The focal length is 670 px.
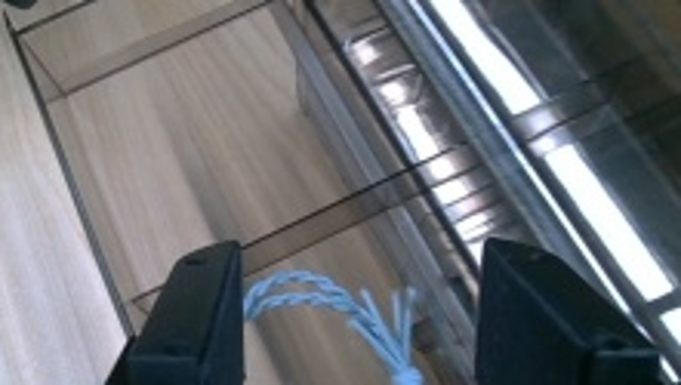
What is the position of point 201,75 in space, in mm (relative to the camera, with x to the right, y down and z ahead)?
(-56, -47, 271)

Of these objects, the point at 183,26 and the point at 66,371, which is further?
the point at 66,371

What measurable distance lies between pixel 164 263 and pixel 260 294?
3.7 cm

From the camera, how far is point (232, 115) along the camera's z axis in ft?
0.864

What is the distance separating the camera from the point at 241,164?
254 millimetres

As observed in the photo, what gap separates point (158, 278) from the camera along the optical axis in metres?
0.235

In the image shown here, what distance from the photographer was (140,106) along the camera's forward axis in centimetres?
26.4

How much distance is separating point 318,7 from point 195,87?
8.9 cm

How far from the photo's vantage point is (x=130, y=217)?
24.4 cm

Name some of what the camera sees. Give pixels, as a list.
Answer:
- small knot (405, 377)

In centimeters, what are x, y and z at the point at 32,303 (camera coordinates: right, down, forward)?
(-11.0, 4.0, 23.0)

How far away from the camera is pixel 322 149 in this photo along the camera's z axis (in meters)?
0.256

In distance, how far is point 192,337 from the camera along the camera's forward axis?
7.3 centimetres

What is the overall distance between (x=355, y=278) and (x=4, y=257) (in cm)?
12.9

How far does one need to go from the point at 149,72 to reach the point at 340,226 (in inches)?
5.73

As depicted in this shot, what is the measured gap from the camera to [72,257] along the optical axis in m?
0.238

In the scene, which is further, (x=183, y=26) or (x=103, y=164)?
(x=103, y=164)
